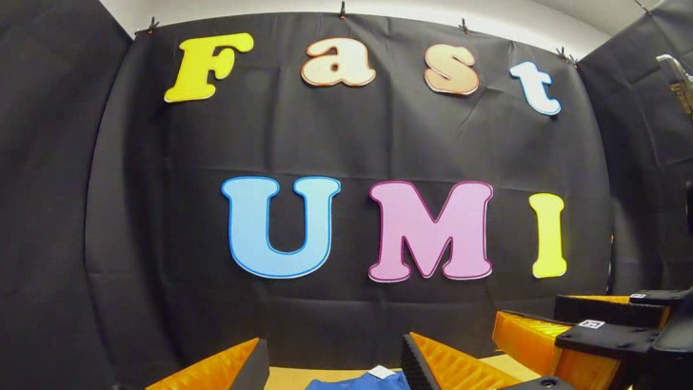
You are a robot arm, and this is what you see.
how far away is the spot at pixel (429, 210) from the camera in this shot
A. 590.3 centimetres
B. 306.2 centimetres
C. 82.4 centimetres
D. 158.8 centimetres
C.
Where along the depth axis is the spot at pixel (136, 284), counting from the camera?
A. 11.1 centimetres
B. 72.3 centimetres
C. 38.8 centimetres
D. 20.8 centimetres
B.
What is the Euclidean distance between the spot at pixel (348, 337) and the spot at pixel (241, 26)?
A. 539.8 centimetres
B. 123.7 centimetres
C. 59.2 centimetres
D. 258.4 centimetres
B.
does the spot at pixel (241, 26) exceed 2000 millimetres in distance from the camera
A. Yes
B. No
B.
